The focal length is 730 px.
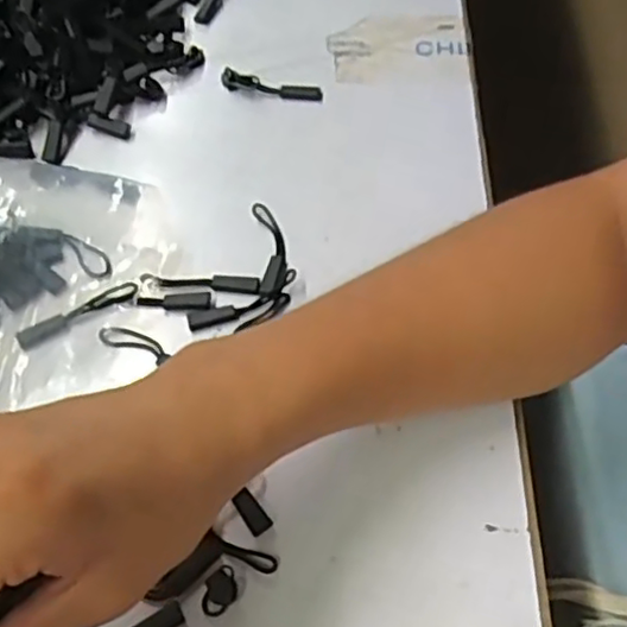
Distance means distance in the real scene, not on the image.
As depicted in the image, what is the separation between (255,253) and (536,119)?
164.2 cm

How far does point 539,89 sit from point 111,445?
182.4 cm

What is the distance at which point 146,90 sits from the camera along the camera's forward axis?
451mm

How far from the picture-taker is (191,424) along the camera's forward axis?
23.1cm

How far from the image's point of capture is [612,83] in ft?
5.803

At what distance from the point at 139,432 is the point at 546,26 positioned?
5.916ft

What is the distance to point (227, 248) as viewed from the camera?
391 millimetres

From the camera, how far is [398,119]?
437 mm

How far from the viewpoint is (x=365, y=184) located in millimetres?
411

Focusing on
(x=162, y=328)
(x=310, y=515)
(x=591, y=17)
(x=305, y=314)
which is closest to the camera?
(x=305, y=314)

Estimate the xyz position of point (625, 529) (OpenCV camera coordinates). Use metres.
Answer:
(0.178, 0.123, 0.404)

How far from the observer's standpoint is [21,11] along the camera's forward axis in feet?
1.460

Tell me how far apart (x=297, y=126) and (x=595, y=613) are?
12.51 inches

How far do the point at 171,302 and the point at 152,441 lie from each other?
16.0 centimetres

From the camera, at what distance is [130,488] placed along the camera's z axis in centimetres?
20.8

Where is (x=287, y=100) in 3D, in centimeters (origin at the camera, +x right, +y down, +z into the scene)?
(-1.4, -12.6, 44.7)

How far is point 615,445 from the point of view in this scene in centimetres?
41.9

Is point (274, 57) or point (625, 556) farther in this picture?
point (274, 57)

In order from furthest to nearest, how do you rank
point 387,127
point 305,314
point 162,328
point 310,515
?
point 387,127
point 162,328
point 310,515
point 305,314

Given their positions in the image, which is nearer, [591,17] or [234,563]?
[234,563]

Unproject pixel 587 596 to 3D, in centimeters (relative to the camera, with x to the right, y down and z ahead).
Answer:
(14.7, 15.2, 37.8)

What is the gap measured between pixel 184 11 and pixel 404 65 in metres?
0.147

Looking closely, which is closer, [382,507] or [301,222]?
[382,507]
